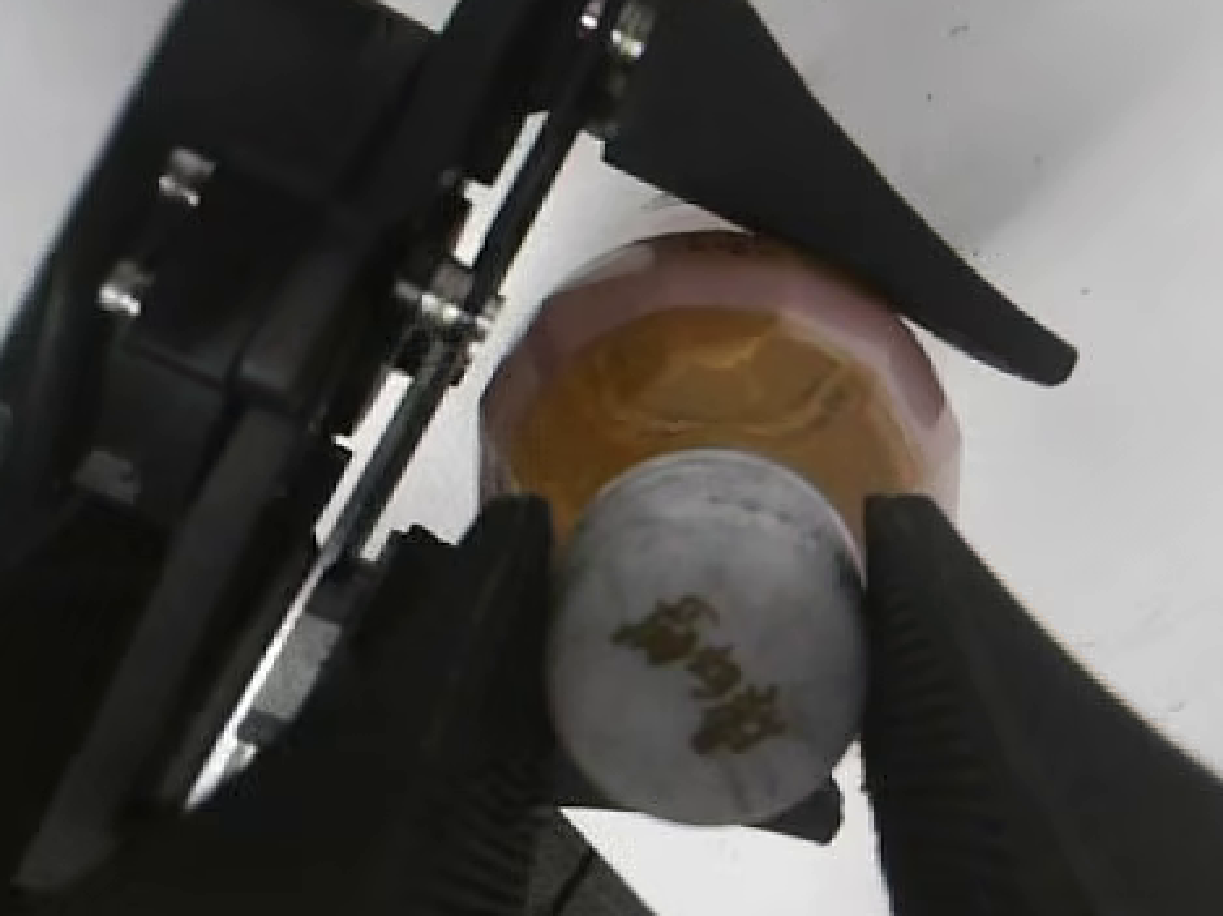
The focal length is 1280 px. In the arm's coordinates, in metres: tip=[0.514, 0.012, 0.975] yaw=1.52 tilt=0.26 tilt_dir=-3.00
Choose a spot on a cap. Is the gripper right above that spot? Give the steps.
Cap: pixel (707, 656)
Going straight down, the gripper lands at: (713, 598)
Offset right in the picture ≈ 0.000 m
Offset up in the picture ≈ 0.001 m
Picture right, in the arm's axes = (cos(yaw), sin(yaw)) = (cos(1.52), sin(1.52)) = (0.051, 0.999)
Picture up, in the arm's axes = (-sin(yaw), cos(yaw)) = (-0.999, 0.051)
Move = offset right × picture right + offset up × picture up = 0.000 × (0.051, 0.999) + 0.001 × (-0.999, 0.051) = (-0.001, 0.000) m
New position = tip + move = (0.514, 0.012) + (-0.001, 0.000) = (0.513, 0.012) m
Distance to move = √((-0.001)² + 0.000²) = 0.001 m
Lined up (within 0.02 m)? 0.001 < 0.02, so yes
